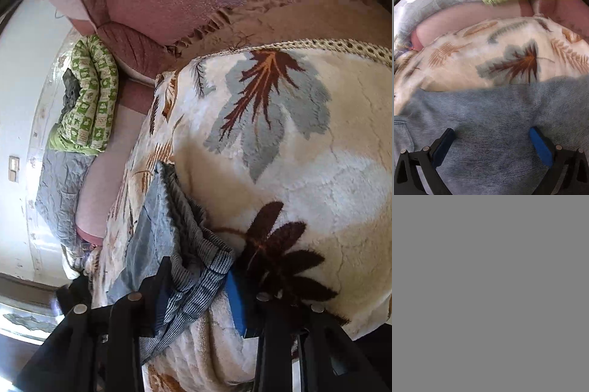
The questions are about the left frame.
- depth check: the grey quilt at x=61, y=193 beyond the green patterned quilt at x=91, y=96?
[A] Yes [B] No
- A
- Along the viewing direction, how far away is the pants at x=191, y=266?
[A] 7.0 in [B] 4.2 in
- B
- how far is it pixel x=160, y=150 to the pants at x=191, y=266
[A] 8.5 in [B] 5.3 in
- A
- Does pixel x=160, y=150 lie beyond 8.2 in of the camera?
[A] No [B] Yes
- B
